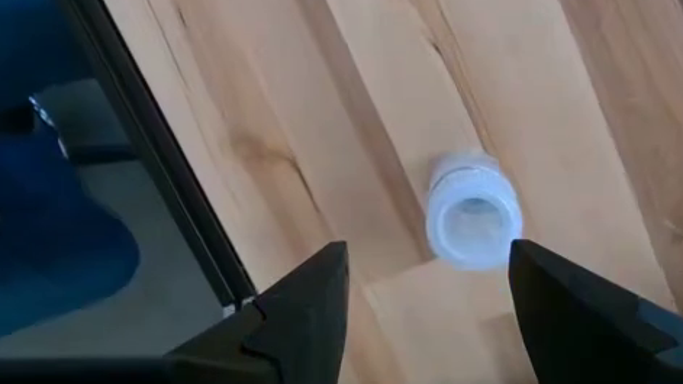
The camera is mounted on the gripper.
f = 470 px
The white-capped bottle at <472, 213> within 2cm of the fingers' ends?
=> no
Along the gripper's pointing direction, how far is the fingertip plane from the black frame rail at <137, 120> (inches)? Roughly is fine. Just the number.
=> 5
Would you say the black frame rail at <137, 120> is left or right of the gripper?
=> left
